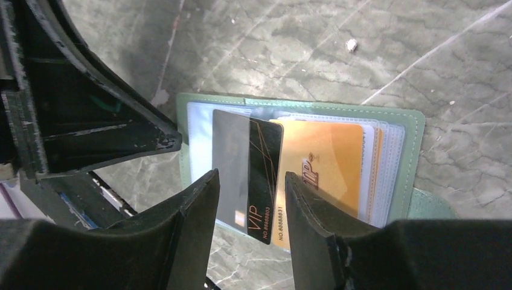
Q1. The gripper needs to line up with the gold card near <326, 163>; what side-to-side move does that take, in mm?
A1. 43 millimeters to the right.

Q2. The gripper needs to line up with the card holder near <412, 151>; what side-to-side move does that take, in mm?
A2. 86 millimeters to the right.

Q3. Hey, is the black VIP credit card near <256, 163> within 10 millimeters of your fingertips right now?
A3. No.

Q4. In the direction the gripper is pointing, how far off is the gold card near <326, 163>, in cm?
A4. Roughly 0.6 centimeters.

